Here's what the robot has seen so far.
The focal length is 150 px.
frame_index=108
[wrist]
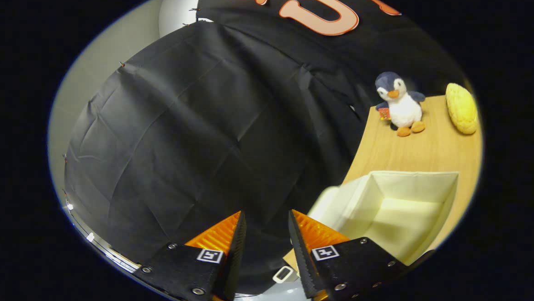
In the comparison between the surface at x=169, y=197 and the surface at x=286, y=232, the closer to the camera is the surface at x=169, y=197.
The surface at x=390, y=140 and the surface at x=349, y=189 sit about 24 cm from each other.
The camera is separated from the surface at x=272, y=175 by 75 cm.
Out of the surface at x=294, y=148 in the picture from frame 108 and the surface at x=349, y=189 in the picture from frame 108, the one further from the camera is the surface at x=294, y=148 in the picture from frame 108.
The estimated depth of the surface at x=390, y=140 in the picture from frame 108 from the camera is 39 cm.
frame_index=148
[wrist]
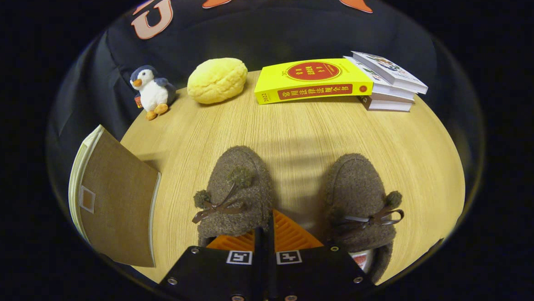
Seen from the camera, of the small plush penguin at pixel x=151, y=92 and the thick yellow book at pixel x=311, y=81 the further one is the small plush penguin.
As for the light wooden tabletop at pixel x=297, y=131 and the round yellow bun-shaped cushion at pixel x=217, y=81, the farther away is the round yellow bun-shaped cushion.
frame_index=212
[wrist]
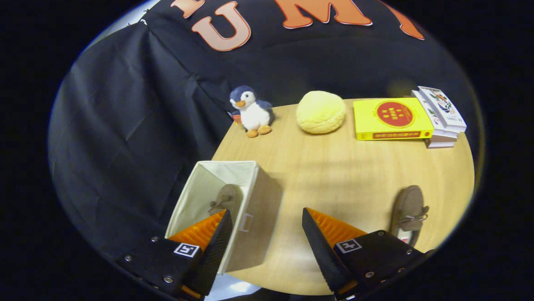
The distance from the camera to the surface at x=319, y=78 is 56 cm.
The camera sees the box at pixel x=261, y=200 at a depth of 28 cm.
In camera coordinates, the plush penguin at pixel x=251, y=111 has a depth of 56 cm.
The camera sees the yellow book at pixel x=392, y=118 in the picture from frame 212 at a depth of 33 cm.
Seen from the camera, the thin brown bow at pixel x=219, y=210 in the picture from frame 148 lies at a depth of 11 cm.
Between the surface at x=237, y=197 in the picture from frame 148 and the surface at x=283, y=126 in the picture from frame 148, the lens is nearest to the surface at x=237, y=197 in the picture from frame 148.
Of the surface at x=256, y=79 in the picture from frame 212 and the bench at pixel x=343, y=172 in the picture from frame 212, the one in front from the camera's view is the bench at pixel x=343, y=172 in the picture from frame 212.
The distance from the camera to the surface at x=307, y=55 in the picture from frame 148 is 43 cm.
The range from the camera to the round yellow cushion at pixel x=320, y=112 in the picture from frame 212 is 41 cm.
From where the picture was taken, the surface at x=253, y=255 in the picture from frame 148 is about 7 cm away.
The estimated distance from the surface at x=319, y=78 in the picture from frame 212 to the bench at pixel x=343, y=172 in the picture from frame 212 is 47 cm.
